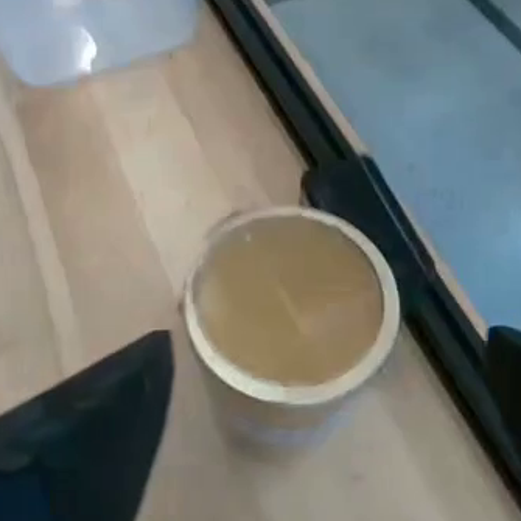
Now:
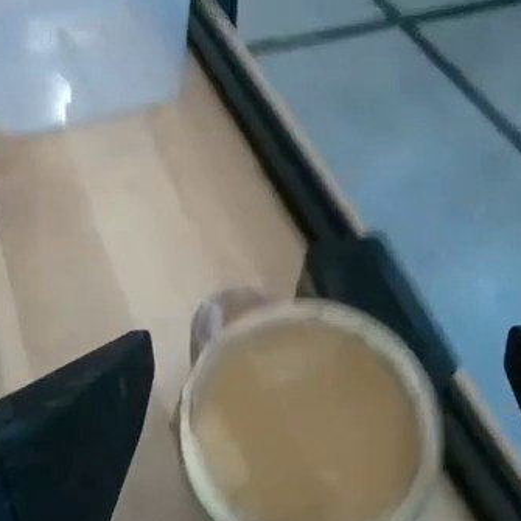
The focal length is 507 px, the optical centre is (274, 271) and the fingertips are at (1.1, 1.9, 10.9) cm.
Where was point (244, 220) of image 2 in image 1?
[254, 150]
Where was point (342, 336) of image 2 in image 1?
[322, 226]
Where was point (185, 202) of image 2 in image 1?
[200, 139]
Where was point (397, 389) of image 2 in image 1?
[362, 261]
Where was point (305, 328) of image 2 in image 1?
[291, 221]
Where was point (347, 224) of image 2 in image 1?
[347, 146]
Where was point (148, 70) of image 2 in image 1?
[163, 18]
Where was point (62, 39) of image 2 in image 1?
out of view
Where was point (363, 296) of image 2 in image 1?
[350, 208]
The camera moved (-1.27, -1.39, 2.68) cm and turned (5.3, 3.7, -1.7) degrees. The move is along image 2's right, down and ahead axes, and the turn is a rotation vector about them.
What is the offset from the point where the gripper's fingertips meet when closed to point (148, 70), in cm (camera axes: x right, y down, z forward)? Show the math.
Match in image 1: (163, 18)
Lens distortion: small
With the camera's turn undone = (163, 18) rotated by (-5.3, -3.7, 1.7) degrees = (140, 67)
Disparity in x = 140 - 148 = -8 px, too small to triangulate
Depth ~ 29.5 cm
Right of the camera = (x - centre x) * depth / focal length = (148 - 274) * 29.5 / 507 = -7.3 cm
Down from the camera = (y - centre y) * depth / focal length = (70 - 271) * 29.5 / 507 = -11.7 cm
From the fingertips = (right, down, depth) - fingertips = (-7.3, -11.7, 29.5) - (1.1, 1.9, 10.9) = (-8.4, -13.6, 18.6) cm
Between the fingers? no
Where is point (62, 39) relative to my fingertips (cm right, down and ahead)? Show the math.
Match in image 1: out of view, so can't triangulate
Depth ~ 25.8 cm
Right of the camera = (x - centre x) * depth / focal length = (62 - 274) * 25.8 / 507 = -10.8 cm
Down from the camera = (y - centre y) * depth / focal length = (39 - 271) * 25.8 / 507 = -11.8 cm
From the fingertips = (right, down, depth) - fingertips = (-10.8, -11.8, 25.8) - (1.1, 1.9, 10.9) = (-11.9, -13.7, 14.9) cm
Between the fingers? no
